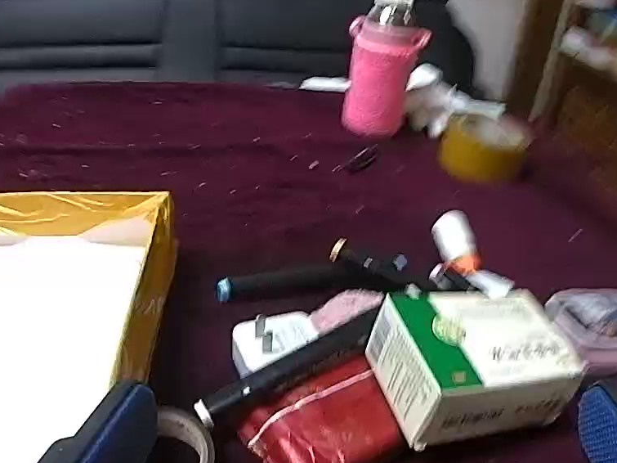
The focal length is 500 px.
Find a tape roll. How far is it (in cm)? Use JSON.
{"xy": [482, 149], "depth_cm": 57.6}
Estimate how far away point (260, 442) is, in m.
0.240
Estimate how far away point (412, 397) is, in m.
0.243
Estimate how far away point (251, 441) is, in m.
0.242
